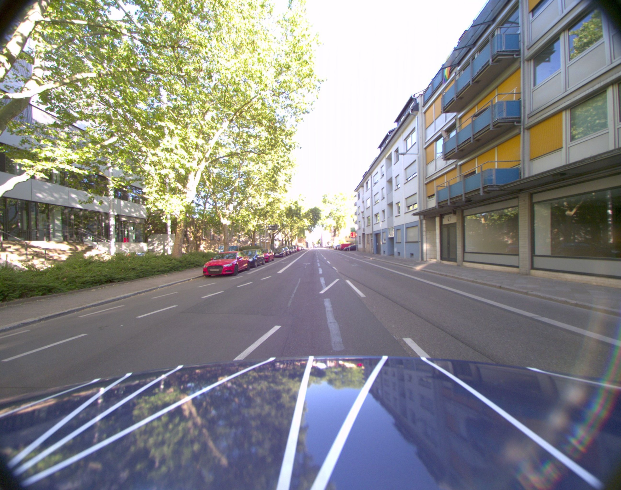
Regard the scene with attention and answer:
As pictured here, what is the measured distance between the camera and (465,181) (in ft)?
34.0

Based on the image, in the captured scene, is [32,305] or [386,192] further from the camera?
[386,192]

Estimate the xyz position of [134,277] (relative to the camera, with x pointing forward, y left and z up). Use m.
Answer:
(10.58, 8.59, -1.47)

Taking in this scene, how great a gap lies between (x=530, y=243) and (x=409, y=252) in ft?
36.9

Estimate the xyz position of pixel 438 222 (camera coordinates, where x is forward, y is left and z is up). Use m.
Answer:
(15.24, -8.82, 1.73)

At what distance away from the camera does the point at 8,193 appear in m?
6.61

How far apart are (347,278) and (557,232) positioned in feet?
42.1

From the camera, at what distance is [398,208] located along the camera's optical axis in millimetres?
22981

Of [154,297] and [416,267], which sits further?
[416,267]

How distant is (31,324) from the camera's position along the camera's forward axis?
5244 mm

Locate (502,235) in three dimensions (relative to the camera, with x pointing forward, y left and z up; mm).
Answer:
(12759, -11140, 676)

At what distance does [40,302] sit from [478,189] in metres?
16.7

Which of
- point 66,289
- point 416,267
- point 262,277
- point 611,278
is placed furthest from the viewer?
point 416,267

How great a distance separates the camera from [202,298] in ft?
24.6

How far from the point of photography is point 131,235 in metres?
26.8

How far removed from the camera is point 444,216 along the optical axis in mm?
14686

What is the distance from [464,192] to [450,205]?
119 centimetres

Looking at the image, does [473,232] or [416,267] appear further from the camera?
[416,267]

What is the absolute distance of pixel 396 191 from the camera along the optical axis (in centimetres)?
2286

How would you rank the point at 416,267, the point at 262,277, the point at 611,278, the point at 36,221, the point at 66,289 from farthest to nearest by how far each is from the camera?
the point at 36,221 → the point at 416,267 → the point at 262,277 → the point at 66,289 → the point at 611,278

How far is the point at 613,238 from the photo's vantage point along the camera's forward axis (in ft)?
41.6

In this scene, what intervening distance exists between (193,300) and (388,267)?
43.0 feet

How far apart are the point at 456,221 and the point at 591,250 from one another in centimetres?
762
